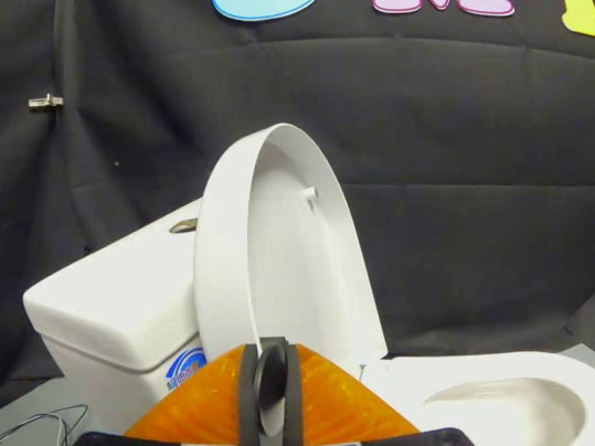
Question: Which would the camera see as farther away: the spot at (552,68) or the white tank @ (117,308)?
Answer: the spot at (552,68)

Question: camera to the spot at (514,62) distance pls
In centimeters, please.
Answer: 66.8 centimeters

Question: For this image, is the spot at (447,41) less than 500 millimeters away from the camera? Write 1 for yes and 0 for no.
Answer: 0

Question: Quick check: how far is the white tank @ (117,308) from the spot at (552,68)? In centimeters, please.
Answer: 99.8 centimeters

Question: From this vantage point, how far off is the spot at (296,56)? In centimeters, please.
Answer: 74.3 centimeters

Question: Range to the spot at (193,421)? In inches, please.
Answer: 3.4 inches

